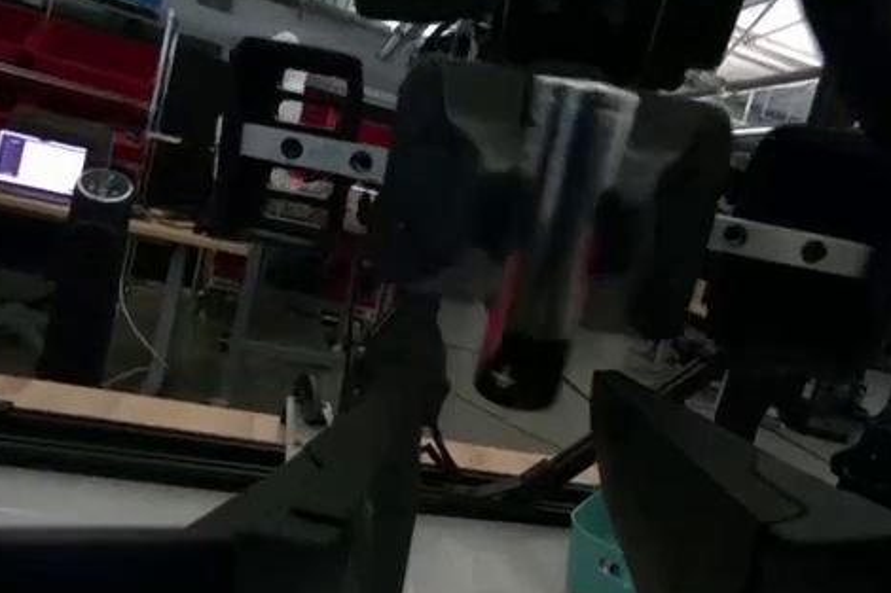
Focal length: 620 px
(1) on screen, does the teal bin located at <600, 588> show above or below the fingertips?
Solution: Below
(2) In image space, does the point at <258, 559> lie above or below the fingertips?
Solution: Below
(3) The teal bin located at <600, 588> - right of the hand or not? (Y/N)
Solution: Y
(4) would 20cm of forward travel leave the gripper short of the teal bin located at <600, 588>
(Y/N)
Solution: Y
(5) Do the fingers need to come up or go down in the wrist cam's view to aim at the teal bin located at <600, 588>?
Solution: Down
